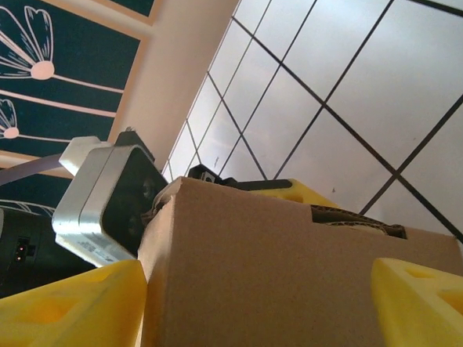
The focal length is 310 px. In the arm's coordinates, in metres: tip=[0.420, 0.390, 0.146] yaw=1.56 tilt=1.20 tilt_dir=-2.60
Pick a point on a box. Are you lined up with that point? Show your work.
Box: at (243, 272)
Where the gripper would land, going straight down: (257, 276)
Gap right in the picture ≈ 0.004 m
Gap up in the picture ≈ 0.001 m
Picture right, in the arm's axes = (cos(yaw), sin(yaw)) = (cos(1.56), sin(1.56)) = (0.011, 1.000)
Picture up, in the arm's axes = (-sin(yaw), cos(yaw)) = (-1.000, 0.011)
Move = gap right · picture right + gap up · picture up = 0.004 · (0.011, 1.000) + 0.001 · (-1.000, 0.011) = (-0.001, 0.004) m
Target = tip + move = (0.420, 0.390) + (-0.001, 0.004) = (0.419, 0.394) m
Length of the move = √((-0.001)² + 0.004²) = 0.004 m
Lined up (within 0.02 m)? 0.004 < 0.02, so yes
